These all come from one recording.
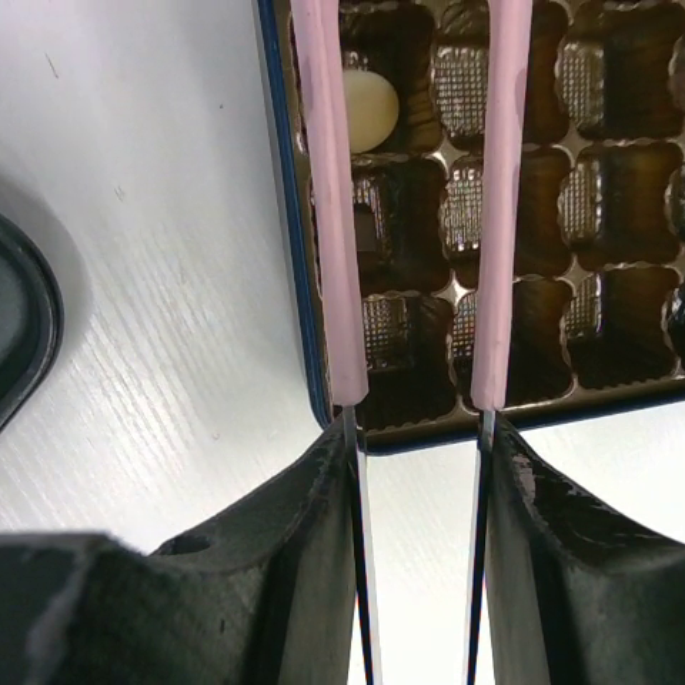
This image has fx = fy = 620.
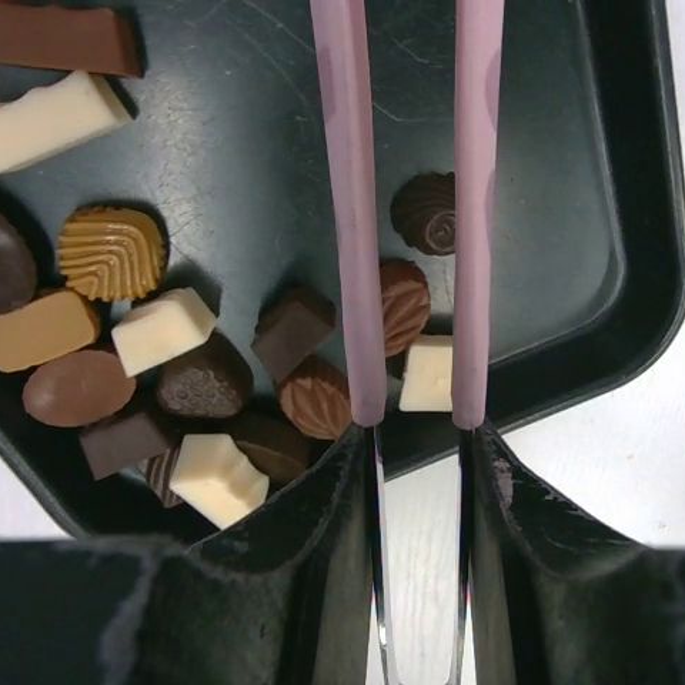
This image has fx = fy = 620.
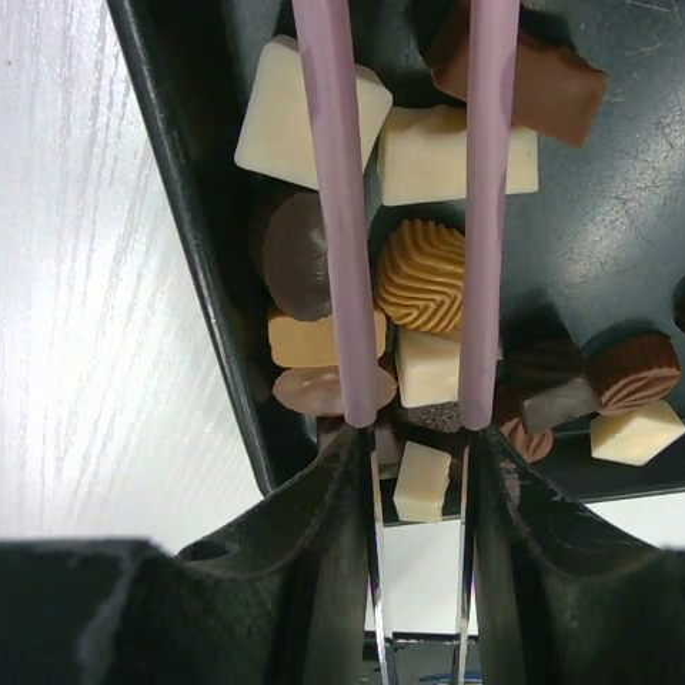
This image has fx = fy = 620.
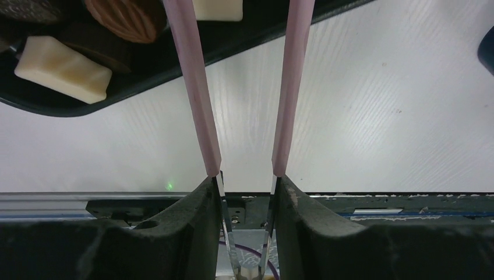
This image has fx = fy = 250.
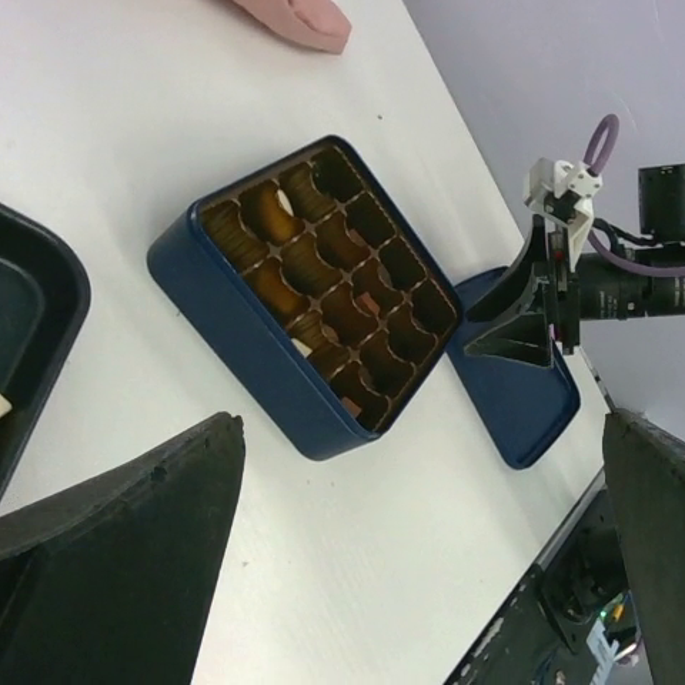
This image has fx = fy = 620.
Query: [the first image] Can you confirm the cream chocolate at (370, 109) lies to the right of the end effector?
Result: nope
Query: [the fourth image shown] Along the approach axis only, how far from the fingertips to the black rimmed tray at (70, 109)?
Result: approximately 1.2 inches
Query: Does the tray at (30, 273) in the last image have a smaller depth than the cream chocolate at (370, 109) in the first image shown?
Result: nope
